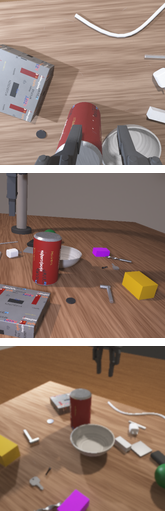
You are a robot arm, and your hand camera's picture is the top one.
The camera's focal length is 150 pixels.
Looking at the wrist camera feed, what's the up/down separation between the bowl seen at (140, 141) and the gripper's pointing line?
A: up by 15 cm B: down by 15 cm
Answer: B
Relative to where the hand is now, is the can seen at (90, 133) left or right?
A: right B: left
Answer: B
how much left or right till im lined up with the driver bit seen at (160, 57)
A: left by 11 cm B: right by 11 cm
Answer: B
